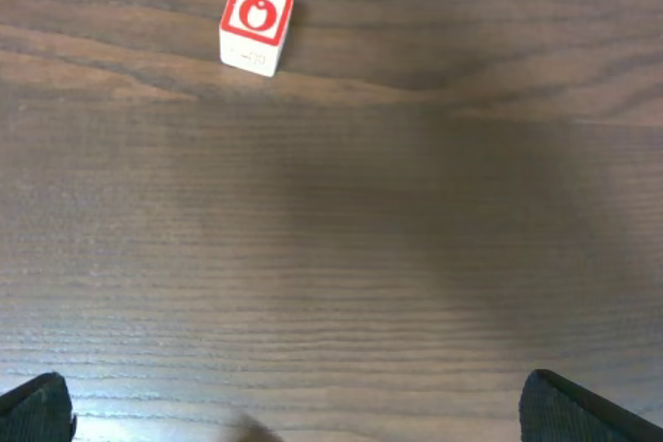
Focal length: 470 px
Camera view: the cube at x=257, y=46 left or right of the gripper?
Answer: Left.
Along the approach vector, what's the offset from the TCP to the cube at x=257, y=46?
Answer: 169 mm.
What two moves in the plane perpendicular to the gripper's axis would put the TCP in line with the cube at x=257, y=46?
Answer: Left by 17 mm / up by 63 mm.
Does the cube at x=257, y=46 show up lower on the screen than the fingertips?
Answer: No.
